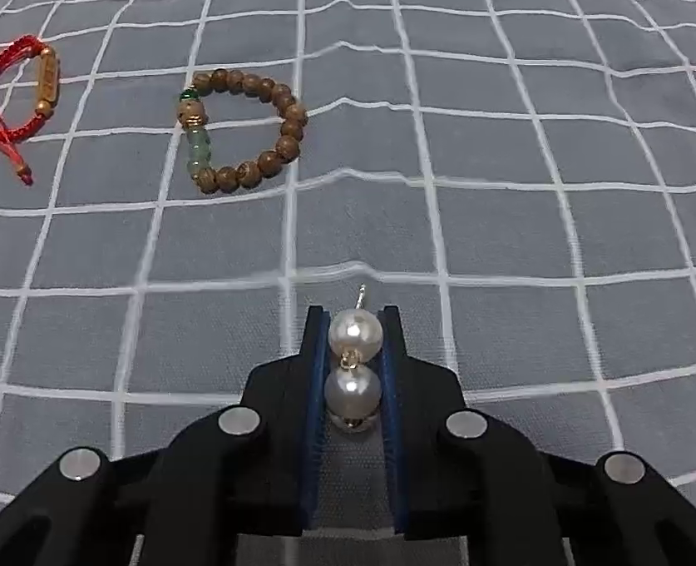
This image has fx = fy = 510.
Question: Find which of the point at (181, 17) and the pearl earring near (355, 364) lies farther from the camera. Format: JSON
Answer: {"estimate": "point at (181, 17)"}

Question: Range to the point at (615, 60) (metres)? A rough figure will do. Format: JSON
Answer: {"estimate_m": 0.21}

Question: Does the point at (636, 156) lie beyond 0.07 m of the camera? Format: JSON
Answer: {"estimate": true}

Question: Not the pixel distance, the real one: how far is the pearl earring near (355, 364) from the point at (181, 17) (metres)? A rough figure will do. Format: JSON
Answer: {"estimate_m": 0.21}

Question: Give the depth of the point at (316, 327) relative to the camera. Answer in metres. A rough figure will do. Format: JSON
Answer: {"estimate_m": 0.11}

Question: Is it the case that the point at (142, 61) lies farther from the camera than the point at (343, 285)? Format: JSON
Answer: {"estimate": true}

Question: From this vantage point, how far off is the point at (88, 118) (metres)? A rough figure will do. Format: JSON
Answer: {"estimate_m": 0.19}

